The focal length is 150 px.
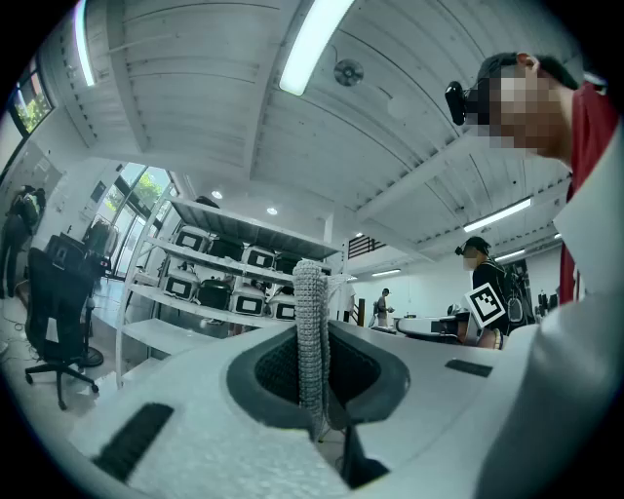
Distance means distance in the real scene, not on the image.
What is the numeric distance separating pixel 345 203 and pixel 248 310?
225.5cm

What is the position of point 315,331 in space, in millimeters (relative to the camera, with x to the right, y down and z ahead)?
(3, 51, 81)

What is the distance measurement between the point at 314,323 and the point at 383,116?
1.89 m

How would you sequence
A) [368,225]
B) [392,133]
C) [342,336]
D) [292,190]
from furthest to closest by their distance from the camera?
[368,225], [292,190], [392,133], [342,336]

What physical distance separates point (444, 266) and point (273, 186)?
15.752ft

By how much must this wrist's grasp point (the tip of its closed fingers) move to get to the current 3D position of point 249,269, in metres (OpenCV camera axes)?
(-0.528, 0.141, 1.061)

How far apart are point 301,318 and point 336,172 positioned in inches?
87.25

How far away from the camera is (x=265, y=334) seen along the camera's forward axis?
80 mm

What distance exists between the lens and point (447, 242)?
2.65m

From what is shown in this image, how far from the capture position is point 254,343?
7.0 cm

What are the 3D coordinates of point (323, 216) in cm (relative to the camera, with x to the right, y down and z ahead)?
(20.9, -51.6, 252.9)

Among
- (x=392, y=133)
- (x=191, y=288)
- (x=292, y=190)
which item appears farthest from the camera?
(x=292, y=190)

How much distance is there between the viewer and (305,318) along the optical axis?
0.08m

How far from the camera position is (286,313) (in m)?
1.35

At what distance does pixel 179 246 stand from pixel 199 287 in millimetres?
416

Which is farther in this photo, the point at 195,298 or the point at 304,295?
the point at 195,298

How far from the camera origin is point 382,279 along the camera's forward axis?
5.05 m

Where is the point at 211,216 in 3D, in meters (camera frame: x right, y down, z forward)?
(-1.027, -0.303, 1.326)

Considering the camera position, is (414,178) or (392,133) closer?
(392,133)

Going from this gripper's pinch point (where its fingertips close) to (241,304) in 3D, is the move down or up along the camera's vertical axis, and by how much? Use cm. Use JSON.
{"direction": "down", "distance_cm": 48.2}

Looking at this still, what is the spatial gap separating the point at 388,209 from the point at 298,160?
1.75 meters

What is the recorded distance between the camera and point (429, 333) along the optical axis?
0.600 feet

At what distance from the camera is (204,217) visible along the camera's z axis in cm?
136.4

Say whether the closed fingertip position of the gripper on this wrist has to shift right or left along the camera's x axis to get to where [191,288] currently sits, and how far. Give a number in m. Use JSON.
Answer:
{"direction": "left", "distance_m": 1.070}

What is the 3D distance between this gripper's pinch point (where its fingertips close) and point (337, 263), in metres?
2.07

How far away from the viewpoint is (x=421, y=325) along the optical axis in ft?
0.65

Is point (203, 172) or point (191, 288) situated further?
point (203, 172)
